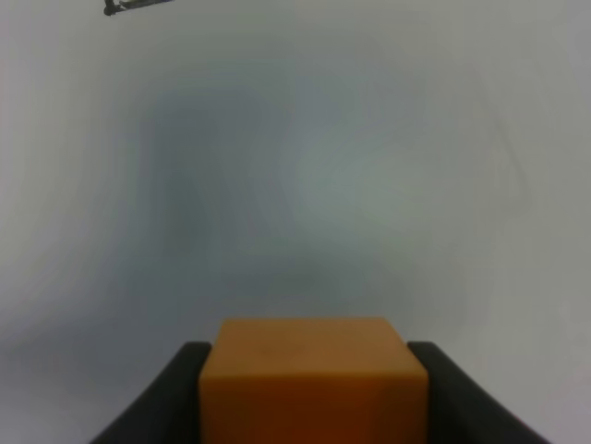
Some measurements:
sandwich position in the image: No sandwich in view
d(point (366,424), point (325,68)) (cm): 13.0
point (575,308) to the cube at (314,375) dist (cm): 15.7
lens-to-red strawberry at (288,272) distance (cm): Not in view
